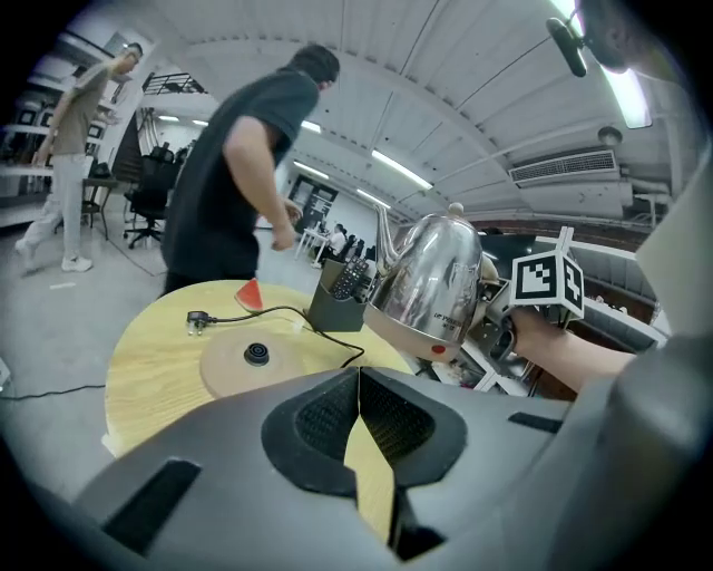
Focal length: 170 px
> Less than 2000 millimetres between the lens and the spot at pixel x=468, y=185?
no
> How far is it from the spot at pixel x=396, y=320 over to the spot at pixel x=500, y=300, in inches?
From the spot at pixel x=396, y=320 to the spot at pixel x=500, y=300 it is 5.6 inches.
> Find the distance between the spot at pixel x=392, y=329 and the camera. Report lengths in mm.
The spot at pixel x=392, y=329 is at a depth of 213 millimetres.
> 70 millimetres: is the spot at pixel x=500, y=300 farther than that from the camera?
yes
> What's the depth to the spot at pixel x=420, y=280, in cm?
The camera is separated from the spot at pixel x=420, y=280 by 20.9 centimetres.
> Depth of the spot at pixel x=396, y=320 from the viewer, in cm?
Relative to the camera, the spot at pixel x=396, y=320 sits at a depth of 21.0 centimetres.
